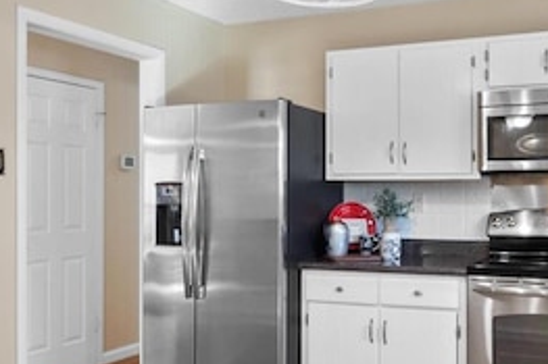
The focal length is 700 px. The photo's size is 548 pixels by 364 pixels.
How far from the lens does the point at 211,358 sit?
378cm

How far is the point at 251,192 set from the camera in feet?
12.0

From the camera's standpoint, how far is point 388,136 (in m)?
3.79

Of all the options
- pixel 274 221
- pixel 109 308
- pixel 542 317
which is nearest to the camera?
pixel 542 317

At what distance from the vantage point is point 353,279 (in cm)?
356

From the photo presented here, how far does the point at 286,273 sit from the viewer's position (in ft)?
11.8

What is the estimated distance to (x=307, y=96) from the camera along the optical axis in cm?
450

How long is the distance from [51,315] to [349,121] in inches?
94.0

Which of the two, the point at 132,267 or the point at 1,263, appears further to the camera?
the point at 132,267

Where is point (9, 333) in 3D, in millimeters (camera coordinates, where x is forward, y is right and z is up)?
(3292, -1153, -677)

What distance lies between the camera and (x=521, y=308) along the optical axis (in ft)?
10.1

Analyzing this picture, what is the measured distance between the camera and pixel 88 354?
5069 millimetres

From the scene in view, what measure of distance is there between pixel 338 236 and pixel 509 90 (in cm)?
122

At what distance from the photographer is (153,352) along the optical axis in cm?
400

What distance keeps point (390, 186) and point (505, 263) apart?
3.09 ft

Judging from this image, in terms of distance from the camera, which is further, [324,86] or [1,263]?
[324,86]

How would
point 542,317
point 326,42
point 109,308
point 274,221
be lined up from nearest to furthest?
point 542,317 → point 274,221 → point 326,42 → point 109,308

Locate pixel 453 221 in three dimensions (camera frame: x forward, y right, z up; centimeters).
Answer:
(389, 103, -23)

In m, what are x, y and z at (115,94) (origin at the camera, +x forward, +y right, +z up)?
(5.32, -1.12, 0.63)

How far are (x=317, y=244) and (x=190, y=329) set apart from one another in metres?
0.82

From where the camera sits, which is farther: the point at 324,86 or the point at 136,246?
the point at 136,246

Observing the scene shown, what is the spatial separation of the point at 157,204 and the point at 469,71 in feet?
6.04

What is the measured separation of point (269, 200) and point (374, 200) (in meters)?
0.81
